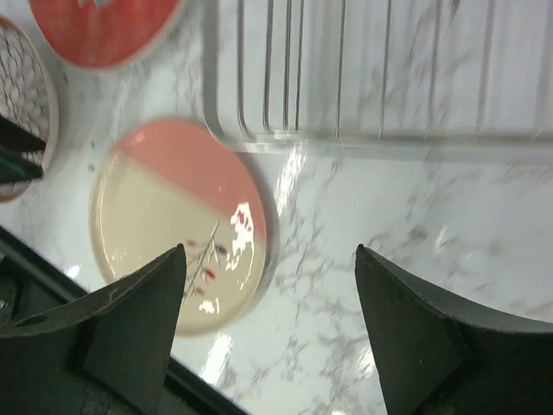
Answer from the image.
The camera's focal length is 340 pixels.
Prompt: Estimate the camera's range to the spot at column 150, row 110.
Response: 33.4 cm

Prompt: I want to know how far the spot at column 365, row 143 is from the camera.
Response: 25.9 cm

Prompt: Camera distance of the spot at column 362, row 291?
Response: 13.7 cm

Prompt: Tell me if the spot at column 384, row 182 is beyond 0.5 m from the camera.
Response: No

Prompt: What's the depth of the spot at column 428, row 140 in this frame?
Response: 24.2 cm

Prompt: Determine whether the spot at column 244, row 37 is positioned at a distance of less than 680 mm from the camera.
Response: Yes

